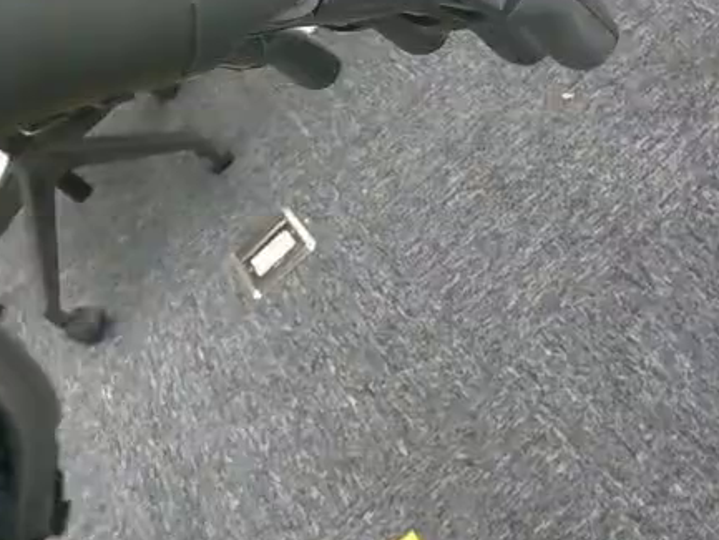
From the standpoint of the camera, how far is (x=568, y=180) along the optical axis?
0.830 meters

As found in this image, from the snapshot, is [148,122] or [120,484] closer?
[120,484]

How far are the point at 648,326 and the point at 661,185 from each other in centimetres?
17.0

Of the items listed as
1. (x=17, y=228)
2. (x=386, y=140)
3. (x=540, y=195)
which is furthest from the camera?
(x=17, y=228)

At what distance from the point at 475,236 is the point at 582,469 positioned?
1.048 ft

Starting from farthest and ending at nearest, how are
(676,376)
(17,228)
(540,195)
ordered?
(17,228) → (540,195) → (676,376)

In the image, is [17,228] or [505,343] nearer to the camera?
[505,343]

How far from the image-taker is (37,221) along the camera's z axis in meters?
1.221

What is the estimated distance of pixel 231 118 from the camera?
1320mm

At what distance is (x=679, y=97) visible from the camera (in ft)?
2.630

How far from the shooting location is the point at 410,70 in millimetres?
1102

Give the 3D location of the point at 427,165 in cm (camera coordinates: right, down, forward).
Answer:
(9.4, -14.2, 98.0)

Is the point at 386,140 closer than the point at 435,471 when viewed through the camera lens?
No

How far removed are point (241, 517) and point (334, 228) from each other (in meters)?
0.398

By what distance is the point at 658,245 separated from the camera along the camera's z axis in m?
0.721

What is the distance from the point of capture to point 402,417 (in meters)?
0.792

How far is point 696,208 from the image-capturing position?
0.719m

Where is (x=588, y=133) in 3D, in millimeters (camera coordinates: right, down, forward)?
(276, -164, 847)

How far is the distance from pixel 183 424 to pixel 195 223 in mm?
366

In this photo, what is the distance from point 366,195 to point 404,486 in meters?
0.427

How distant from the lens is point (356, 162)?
1.067m

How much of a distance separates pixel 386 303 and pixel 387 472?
0.216 m

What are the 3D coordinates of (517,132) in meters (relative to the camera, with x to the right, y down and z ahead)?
(0.204, -0.177, 0.914)
